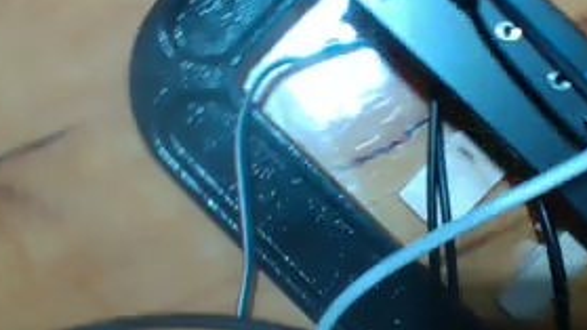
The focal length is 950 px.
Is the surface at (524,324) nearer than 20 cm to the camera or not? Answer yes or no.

no

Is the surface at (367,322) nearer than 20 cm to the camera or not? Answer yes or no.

no

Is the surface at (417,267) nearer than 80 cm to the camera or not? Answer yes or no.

yes

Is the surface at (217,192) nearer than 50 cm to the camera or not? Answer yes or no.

yes

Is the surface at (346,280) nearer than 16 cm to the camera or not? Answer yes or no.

no

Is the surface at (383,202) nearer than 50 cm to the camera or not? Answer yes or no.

yes

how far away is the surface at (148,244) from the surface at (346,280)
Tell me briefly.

Roughly 8.4 cm.

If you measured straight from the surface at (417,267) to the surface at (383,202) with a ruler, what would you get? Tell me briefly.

roughly 3.3 cm

